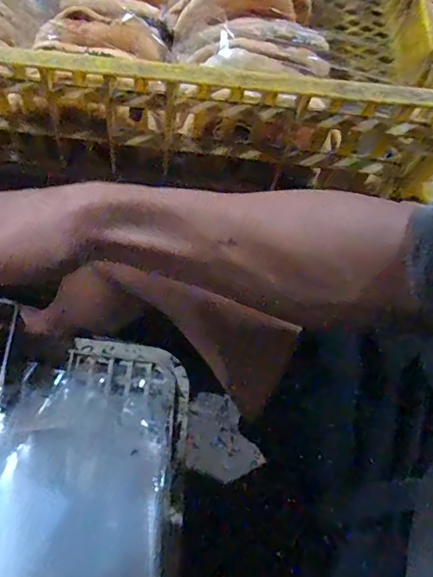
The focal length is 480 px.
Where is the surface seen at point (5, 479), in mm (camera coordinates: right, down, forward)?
(-183, 164, 409)

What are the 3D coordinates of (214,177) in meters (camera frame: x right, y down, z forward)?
(-0.002, -0.100, 0.424)

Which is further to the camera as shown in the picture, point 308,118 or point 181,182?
point 181,182

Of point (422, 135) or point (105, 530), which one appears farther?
point (105, 530)

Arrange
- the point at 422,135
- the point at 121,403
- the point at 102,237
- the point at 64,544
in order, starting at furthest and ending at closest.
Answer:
the point at 121,403 > the point at 64,544 > the point at 422,135 > the point at 102,237

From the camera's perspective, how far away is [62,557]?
0.40 meters

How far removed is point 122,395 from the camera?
20.48 inches

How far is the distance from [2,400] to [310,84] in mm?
378

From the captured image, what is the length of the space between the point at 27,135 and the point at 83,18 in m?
0.13

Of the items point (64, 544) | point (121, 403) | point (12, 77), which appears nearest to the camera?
point (12, 77)

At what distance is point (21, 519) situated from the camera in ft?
1.32

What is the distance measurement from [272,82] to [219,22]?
14.5 cm

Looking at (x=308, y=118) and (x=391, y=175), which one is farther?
(x=391, y=175)

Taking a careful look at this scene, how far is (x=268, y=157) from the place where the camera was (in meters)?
0.40

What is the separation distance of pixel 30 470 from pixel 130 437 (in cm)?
10.3

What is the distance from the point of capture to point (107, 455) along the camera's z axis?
467 millimetres

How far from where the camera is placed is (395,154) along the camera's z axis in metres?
0.39

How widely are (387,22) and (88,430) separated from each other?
22.16 inches

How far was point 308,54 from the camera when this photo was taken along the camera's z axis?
452 mm

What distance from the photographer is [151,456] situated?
484mm

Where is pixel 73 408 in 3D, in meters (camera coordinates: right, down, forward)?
(-0.147, 0.121, 0.487)

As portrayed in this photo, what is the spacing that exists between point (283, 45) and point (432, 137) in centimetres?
16.1

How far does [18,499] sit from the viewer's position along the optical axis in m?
0.41
